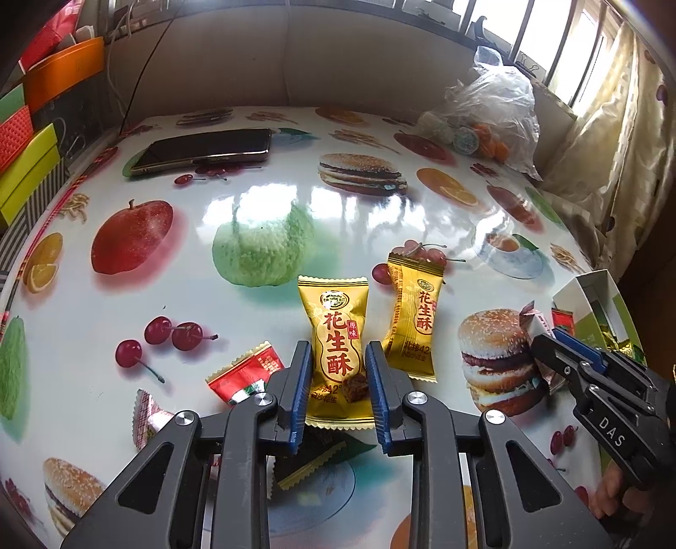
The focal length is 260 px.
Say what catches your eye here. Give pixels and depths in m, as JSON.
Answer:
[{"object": "yellow peanut-candy packet", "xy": [336, 338], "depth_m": 0.118}, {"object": "pink-striped wrapper", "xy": [145, 418], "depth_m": 0.082}, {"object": "red packet", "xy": [245, 373], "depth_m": 0.115}, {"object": "phone", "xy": [203, 149], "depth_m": 0.228}, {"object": "dark green packet", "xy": [312, 456], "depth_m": 0.100}]

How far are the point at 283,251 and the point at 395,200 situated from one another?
0.122 meters

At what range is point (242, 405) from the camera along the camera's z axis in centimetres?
7.4

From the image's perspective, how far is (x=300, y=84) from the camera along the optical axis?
0.352 m

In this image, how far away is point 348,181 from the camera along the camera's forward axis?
9.31 inches

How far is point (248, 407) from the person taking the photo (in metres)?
0.074

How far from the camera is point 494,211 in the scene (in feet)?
0.867

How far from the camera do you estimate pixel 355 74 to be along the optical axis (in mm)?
348

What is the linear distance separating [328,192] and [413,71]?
0.369 m

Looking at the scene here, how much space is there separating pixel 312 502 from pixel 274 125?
0.387m

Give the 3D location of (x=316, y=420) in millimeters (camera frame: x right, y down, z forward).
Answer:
(-9, 61, 105)

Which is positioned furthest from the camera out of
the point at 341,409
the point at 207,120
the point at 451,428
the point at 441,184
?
the point at 207,120

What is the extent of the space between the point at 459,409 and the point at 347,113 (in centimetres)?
43.2

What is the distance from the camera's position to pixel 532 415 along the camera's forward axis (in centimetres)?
12.8

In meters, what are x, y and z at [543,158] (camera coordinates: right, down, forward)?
(0.576, -0.348, 0.483)

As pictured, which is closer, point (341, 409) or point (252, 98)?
point (341, 409)

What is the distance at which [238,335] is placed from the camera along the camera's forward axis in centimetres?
13.5
